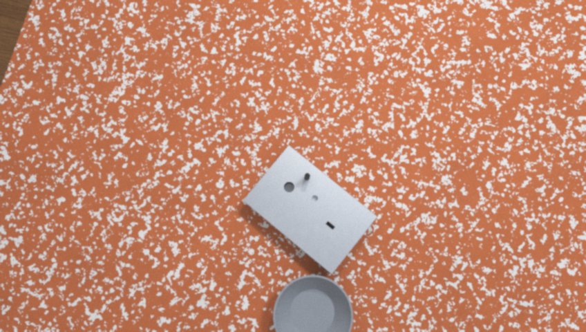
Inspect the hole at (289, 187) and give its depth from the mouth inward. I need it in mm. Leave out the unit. 21
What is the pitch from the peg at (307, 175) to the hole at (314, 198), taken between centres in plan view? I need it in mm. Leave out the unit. 24
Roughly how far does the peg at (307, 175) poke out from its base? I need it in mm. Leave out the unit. 19
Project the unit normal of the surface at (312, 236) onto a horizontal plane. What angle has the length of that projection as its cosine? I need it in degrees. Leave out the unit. 90
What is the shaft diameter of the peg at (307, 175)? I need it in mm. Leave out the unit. 6
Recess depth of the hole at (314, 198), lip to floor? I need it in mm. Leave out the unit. 5
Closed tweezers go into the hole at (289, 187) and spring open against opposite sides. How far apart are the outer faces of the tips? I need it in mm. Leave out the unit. 12
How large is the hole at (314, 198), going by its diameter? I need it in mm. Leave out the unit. 7
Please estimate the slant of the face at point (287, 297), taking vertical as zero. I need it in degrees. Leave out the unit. 38
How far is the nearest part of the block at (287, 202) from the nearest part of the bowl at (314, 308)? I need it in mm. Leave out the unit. 6
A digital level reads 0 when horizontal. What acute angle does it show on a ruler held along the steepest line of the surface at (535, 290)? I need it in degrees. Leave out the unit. 0
